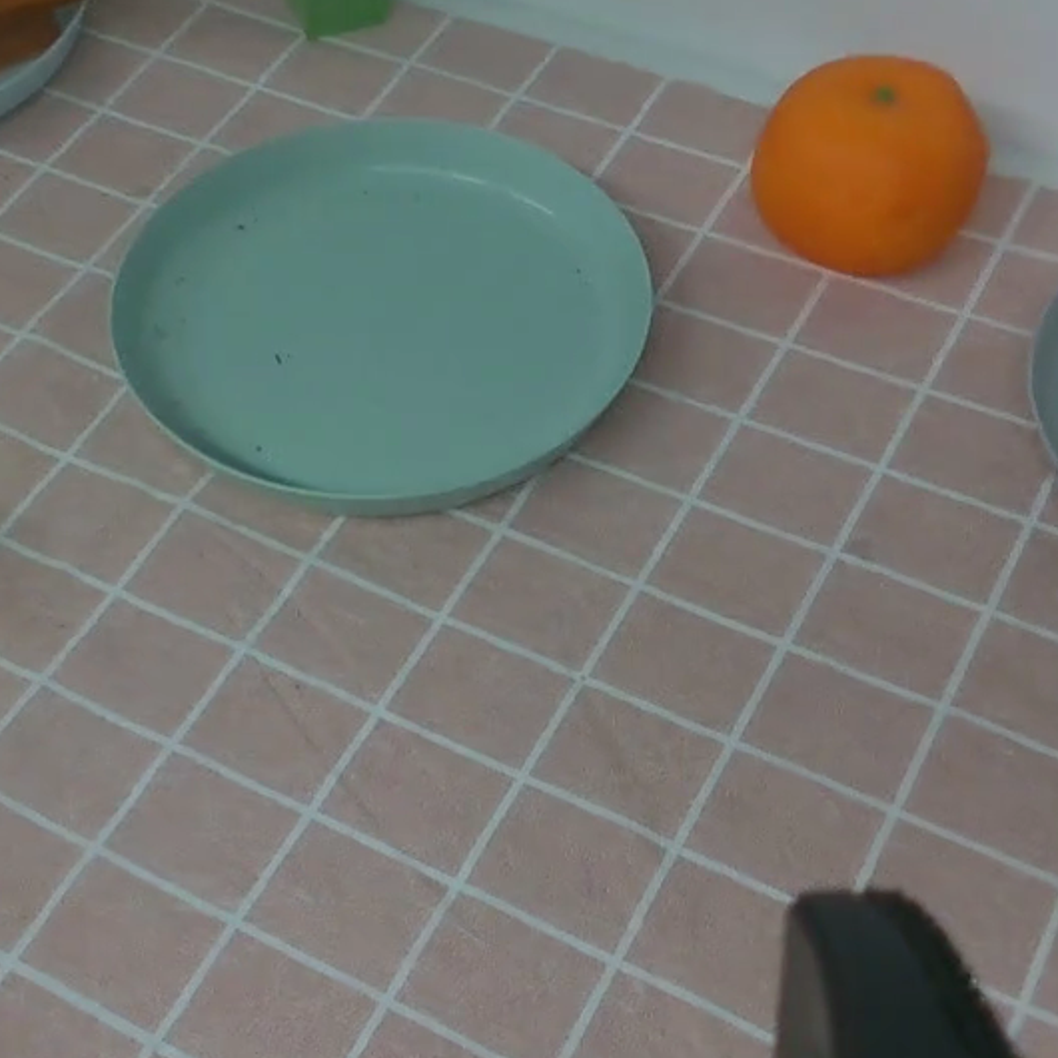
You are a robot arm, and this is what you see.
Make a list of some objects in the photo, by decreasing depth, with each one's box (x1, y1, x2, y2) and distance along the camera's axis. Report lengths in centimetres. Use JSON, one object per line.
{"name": "green plate", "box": [112, 120, 653, 515], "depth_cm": 63.6}
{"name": "orange fruit", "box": [749, 56, 988, 277], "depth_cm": 59.6}

